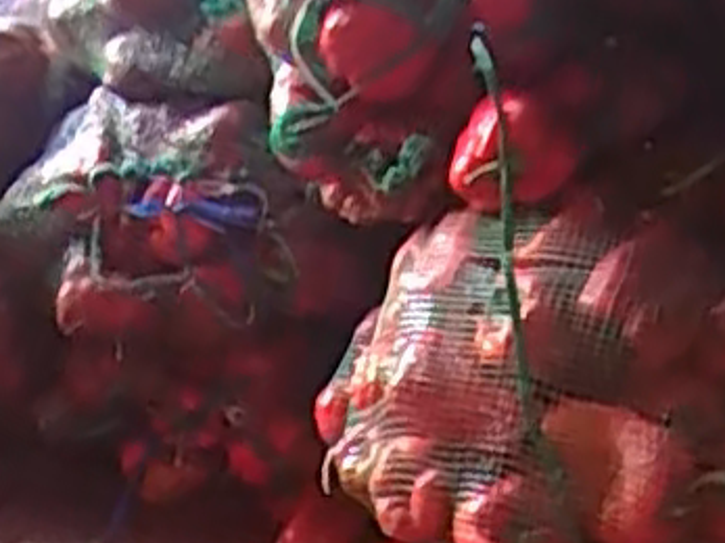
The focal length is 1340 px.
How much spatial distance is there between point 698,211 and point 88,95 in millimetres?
640

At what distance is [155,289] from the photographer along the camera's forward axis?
4.211 ft

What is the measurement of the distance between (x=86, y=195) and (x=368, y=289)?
298mm

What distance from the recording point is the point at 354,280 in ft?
4.021

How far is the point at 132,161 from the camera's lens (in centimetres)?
130.1

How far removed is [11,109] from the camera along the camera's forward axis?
1.437m

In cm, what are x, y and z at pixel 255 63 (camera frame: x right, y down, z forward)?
(-9.8, -19.0, 121.8)

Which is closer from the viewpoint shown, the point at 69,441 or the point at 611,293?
the point at 611,293

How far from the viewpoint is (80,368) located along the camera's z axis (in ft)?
4.583

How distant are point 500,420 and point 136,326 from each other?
530 mm

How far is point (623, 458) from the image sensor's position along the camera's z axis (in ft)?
3.169

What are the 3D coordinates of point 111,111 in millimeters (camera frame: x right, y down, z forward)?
(-251, -160, 1329)

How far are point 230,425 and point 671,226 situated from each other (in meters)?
0.515

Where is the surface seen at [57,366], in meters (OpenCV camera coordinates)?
(-0.325, 0.101, 1.408)

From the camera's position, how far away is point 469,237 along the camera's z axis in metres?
1.059

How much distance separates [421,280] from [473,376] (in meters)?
0.107

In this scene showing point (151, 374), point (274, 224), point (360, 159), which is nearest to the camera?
point (360, 159)

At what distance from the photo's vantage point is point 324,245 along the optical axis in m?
1.230

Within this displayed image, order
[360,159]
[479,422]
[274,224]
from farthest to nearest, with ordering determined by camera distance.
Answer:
[274,224]
[360,159]
[479,422]

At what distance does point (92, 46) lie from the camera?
1358 mm

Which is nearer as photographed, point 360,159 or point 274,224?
point 360,159

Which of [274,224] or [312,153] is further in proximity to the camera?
[274,224]

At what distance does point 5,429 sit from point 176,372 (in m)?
0.211
